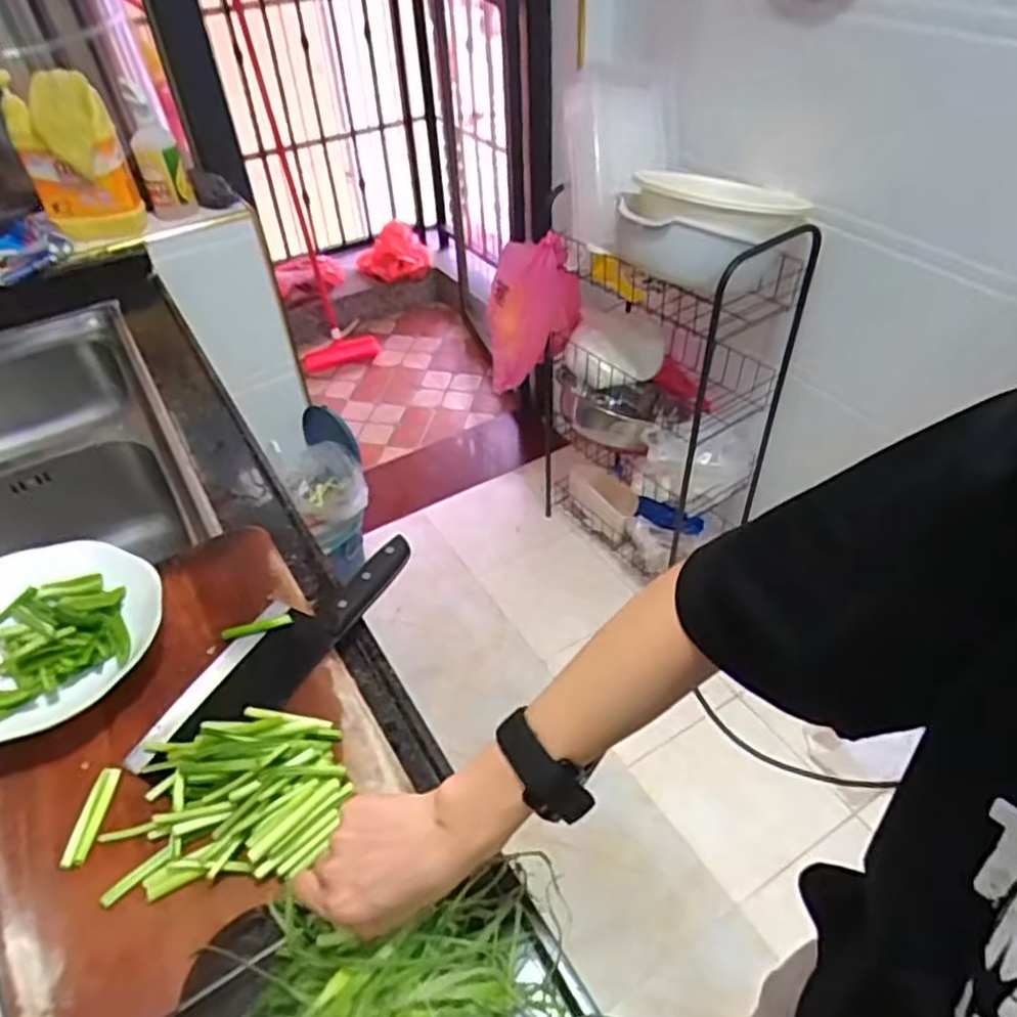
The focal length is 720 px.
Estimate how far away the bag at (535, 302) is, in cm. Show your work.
Edges: (508, 243), (520, 386)
True span across the view ≈ 31.0 cm
Span in the image = √((520 - 508)² + (386 - 243)²) = 144 px
Distance from the camera = focal length × true span / span in the image = 720 × 31.0 / 144 = 155.0 cm
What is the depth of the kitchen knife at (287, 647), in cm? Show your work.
Edges: (126, 768), (408, 543)
True span across the view ≈ 31.8 cm
Span in the image = √((408 - 126)² + (768 - 543)²) = 361 px
Distance from the camera = focal length × true span / span in the image = 720 × 31.8 / 361 = 63.4 cm
